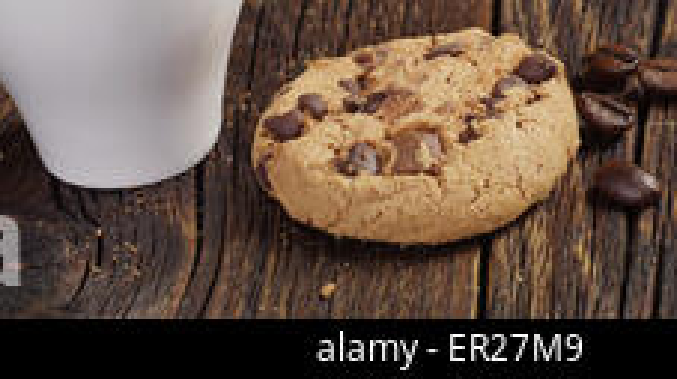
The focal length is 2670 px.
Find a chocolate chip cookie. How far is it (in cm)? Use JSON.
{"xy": [419, 138], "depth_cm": 48.0}
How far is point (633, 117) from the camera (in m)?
0.505
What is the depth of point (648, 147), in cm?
50.2
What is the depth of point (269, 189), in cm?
48.6
